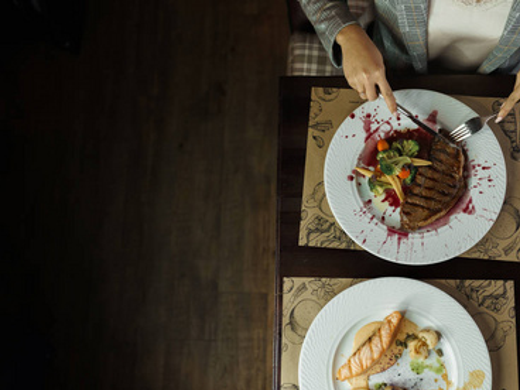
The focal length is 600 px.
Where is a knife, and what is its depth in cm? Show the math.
Location: (421, 123)
Endpoints: (379, 95), (455, 146)
Span in the image = sqrt((455 - 379)^2 + (146 - 95)^2) = 92 px
Actual span ≈ 15.5 cm
Depth = focal length * actual span / span in the image = 600 * 15.5 / 92 = 101.1 cm
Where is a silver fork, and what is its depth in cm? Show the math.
Location: (469, 127)
Endpoints: (451, 139), (495, 113)
Span in the image = sqrt((495 - 451)^2 + (139 - 113)^2) = 51 px
Actual span ≈ 8.5 cm
Depth = focal length * actual span / span in the image = 600 * 8.5 / 51 = 100.0 cm
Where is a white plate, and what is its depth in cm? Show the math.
Location: (385, 216)
Endpoints: (325, 160), (500, 207)
Span in the image = sqrt((500 - 325)^2 + (207 - 160)^2) = 181 px
Actual span ≈ 30.4 cm
Depth = focal length * actual span / span in the image = 600 * 30.4 / 181 = 100.8 cm
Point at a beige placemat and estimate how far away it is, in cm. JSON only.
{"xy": [505, 133], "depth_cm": 105.5}
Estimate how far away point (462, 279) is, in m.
1.019
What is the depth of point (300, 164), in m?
1.049
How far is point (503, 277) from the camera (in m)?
1.020
